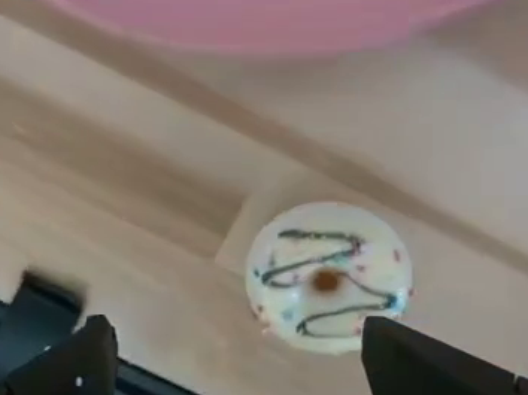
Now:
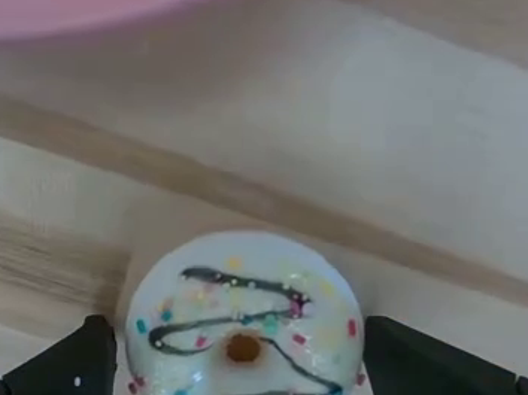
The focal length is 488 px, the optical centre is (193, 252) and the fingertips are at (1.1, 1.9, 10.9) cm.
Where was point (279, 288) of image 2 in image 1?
[343, 236]
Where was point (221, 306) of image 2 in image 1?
[306, 253]
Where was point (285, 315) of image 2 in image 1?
[349, 253]
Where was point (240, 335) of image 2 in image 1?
[322, 272]
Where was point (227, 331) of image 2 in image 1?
[312, 269]
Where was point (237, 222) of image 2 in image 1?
[325, 184]
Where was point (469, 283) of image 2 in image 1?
[475, 244]
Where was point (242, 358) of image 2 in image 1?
[325, 287]
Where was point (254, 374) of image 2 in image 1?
[335, 297]
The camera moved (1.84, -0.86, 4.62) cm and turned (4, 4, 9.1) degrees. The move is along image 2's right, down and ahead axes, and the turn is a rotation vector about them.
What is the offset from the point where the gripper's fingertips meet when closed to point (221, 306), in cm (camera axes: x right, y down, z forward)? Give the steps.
Same point in image 1: (306, 253)
Lens distortion: small
With the camera's turn undone = (306, 253) rotated by (-4, -4, -9.1) degrees = (272, 272)
Parallax in x = 272 − 221 = 51 px
Pixels from centre = 272 − 193 = 79 px
Depth = (focal length × move right − pixels from centre × move ahead) / parallax = (488 × 1.84 − 79 × 4.62) / 51 = (897.92 − 364.98) / 51 = 532.94 / 51 = 10.4 cm
Right of the camera = (x − centre x) × depth / focal length = (221 − 193) × 10.4 / 488 = 0.6 cm
Down from the camera = (y − centre y) × depth / focal length = (306 − 252) × 10.4 / 488 = 1.2 cm
From the fingertips = (right, down, depth) − fingertips = (0.6, 1.2, 10.4) − (1.1, 1.9, 10.9) = (-0.5, -0.7, -0.5) cm
Would closing now pinch that exact spot? yes
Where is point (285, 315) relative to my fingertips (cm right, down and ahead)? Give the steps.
Same point in image 1: (349, 253)
Lens distortion: small
With the camera's turn undone = (349, 253) rotated by (-4, -4, -9.1) degrees = (313, 265)
Parallax in y = 265 − 315 = -50 px
Pixels from centre = 265 − 252 = 13 px
Depth = (focal length × move down − pixels from centre × move ahead) / parallax = (488 × (-0.86) − 13 × 4.62) / (-50) = (-419.68 − 60.06) / (-50) = -479.74 / (-50) = 9.6 cm
Right of the camera = (x − centre x) × depth / focal length = (285 − 193) × 9.6 / 488 = 1.8 cm
Down from the camera = (y − centre y) × depth / focal length = (315 − 252) × 9.6 / 488 = 1.2 cm
From the fingertips = (right, down, depth) − fingertips = (1.8, 1.2, 9.6) − (1.1, 1.9, 10.9) = (0.7, -0.7, -1.3) cm
Would closing now pinch that exact spot? maybe
